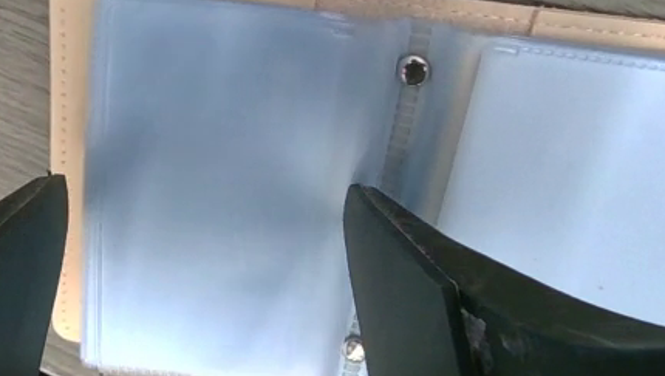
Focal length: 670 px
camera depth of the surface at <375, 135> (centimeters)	14.7
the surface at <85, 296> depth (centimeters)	16.8
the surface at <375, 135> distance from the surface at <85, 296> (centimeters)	8.5
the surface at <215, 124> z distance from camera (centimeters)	14.6
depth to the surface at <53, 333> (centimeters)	18.1
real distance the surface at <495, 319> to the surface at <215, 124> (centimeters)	8.4
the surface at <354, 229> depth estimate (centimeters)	14.4
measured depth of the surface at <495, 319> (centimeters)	8.0
